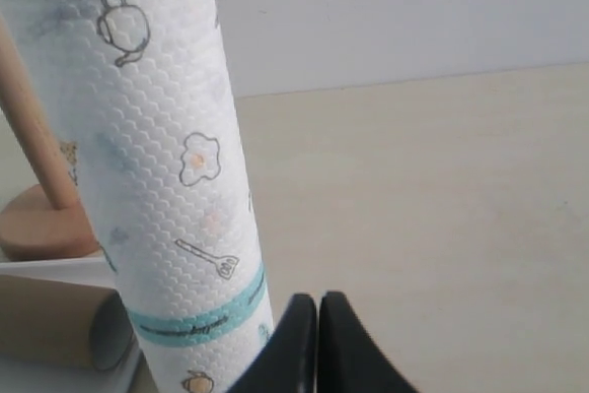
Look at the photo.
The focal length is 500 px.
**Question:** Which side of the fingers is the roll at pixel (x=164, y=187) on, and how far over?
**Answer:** Left 0.066 m.

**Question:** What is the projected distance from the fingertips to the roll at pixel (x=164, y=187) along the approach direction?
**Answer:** 0.104 m.

